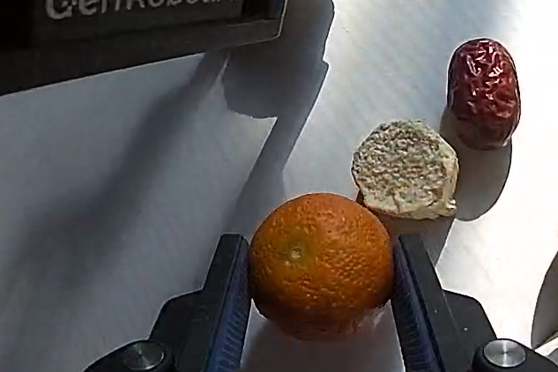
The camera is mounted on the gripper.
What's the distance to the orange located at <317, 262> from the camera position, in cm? 10.6 centimeters.
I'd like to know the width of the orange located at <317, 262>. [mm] 30 millimeters.
